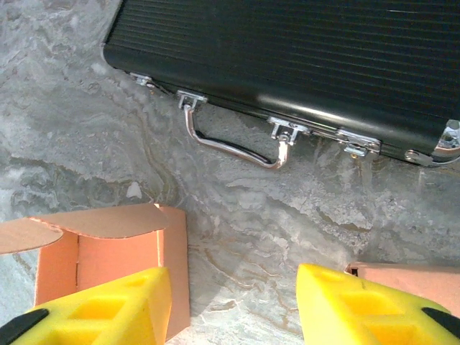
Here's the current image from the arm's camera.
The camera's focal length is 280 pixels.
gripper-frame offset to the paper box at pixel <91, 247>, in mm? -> 154 mm left; 134 mm down; 174 mm forward
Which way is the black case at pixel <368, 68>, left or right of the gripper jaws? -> Right
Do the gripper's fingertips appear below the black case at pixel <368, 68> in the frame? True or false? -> True
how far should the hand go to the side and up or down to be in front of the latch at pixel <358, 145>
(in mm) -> 81 mm right; 11 mm up
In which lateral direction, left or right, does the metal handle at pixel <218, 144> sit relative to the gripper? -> Left
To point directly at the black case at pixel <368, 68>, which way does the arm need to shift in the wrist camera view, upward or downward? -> Up
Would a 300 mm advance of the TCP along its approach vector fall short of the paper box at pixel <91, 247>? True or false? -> False
